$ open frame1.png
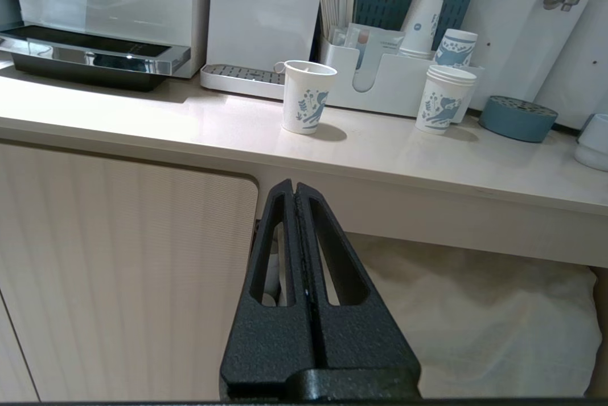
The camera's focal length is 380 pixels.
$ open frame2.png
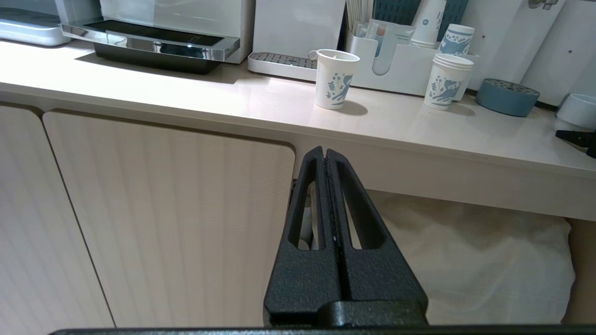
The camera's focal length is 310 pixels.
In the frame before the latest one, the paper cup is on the right.
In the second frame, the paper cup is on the right.
